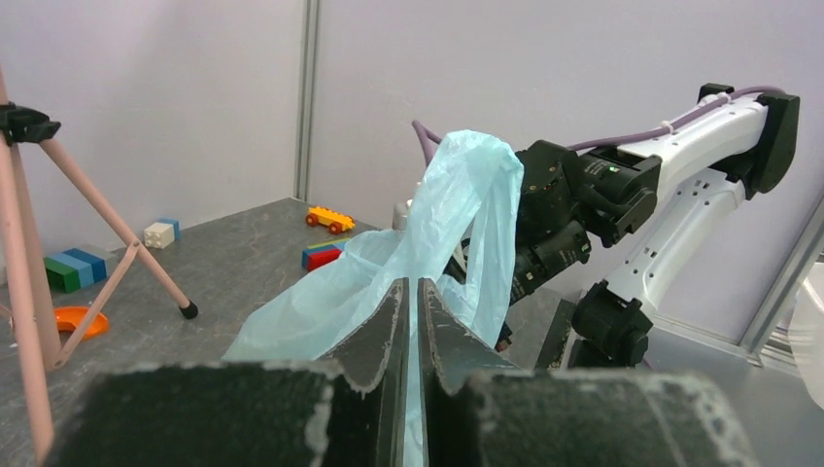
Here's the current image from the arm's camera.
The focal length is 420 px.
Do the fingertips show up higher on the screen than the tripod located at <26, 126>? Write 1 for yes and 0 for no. 0
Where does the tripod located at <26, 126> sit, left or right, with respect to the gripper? left
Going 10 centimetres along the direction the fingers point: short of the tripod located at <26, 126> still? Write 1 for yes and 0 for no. 1
